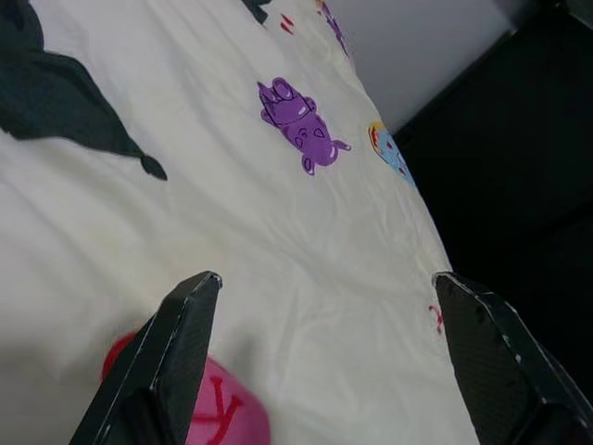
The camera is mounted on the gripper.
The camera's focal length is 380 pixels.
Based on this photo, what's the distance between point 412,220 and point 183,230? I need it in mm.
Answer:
300 millimeters
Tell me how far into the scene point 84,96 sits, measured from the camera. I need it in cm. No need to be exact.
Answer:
21 centimeters
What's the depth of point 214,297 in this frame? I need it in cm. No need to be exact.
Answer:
11 centimeters
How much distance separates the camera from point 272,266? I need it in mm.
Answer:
245 millimeters
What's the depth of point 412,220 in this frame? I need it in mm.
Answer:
438 millimeters
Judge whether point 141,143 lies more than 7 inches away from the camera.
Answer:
yep
